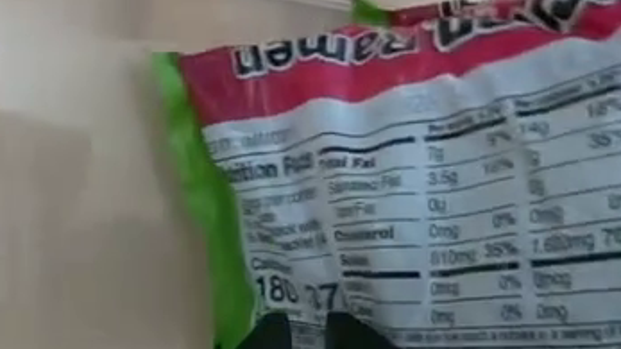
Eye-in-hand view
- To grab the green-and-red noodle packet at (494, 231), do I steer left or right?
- right
